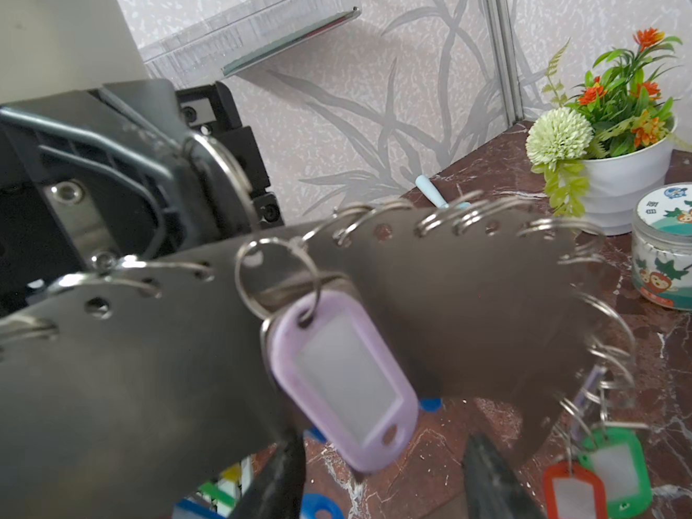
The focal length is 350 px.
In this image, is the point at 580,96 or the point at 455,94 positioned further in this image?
the point at 455,94

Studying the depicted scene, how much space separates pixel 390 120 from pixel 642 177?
494mm

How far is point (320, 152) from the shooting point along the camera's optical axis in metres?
0.73

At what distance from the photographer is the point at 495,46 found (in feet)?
2.38

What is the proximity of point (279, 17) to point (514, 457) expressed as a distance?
619mm

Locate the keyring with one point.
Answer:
[345, 380]

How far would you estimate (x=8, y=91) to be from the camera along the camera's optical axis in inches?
4.34

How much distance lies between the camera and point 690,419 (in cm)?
26.1

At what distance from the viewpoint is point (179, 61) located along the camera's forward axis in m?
0.57

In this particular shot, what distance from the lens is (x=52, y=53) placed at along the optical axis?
0.12 metres

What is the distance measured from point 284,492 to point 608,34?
0.74 metres

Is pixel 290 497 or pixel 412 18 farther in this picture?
pixel 412 18

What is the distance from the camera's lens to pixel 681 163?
1.473 feet

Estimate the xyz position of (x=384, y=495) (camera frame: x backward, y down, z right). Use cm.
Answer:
(-33.3, 20.5, 3.7)

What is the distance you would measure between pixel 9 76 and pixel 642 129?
1.552 feet

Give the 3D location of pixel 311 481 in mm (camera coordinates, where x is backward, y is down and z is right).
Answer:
(-377, 214, -33)

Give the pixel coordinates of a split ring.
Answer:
[242, 278]

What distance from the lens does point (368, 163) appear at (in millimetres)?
772

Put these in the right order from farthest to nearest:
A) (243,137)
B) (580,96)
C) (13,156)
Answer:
(580,96) → (243,137) → (13,156)
